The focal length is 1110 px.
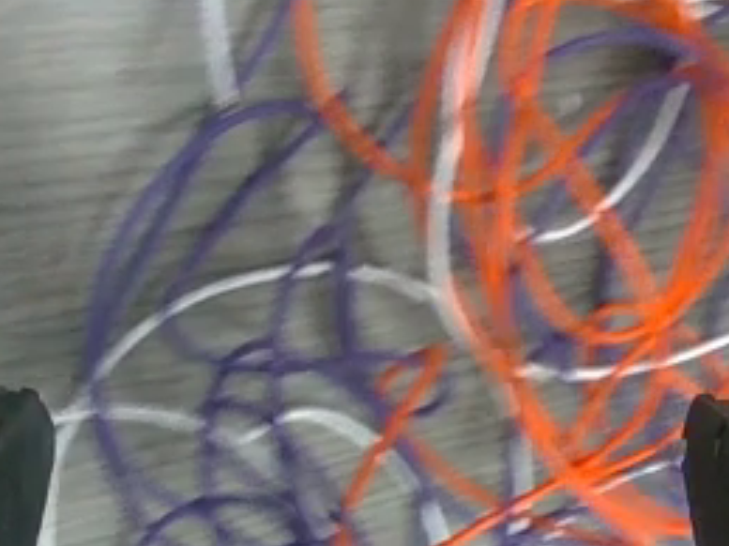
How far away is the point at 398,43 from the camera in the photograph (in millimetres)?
198

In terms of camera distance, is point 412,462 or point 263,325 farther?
point 412,462

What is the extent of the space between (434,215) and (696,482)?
0.076m

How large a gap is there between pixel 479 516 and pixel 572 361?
37mm

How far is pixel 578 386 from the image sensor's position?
0.763 feet

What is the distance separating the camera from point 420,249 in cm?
20.9

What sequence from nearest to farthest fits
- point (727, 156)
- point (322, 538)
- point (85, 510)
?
1. point (85, 510)
2. point (322, 538)
3. point (727, 156)

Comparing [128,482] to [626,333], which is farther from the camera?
[626,333]

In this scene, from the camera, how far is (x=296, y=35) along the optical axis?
0.620ft

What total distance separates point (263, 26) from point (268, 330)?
0.175 ft

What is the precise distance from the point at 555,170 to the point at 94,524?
0.109 meters

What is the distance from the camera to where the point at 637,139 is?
0.225 meters

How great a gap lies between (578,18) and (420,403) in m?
0.081

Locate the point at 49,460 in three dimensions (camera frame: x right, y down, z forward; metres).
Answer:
(-0.042, 0.025, 0.149)

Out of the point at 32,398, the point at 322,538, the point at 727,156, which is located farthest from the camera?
the point at 727,156

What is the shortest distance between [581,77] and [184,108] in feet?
0.262

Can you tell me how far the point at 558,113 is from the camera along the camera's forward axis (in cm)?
21.6

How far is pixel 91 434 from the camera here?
0.623ft

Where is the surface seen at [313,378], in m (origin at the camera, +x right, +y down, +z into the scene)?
(-0.009, 0.020, 0.206)

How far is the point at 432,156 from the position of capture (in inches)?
7.97

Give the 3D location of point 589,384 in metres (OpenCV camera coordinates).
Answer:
(0.047, 0.023, 0.232)

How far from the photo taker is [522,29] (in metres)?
0.202
